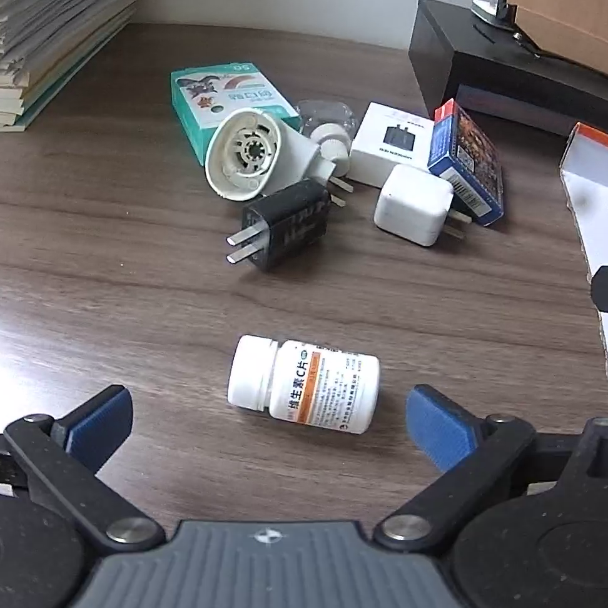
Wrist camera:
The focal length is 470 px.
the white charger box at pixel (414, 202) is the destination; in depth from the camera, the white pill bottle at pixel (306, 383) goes farther
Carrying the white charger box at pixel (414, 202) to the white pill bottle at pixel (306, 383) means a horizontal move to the left in the frame.
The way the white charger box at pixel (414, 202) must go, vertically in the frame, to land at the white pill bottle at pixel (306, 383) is down.
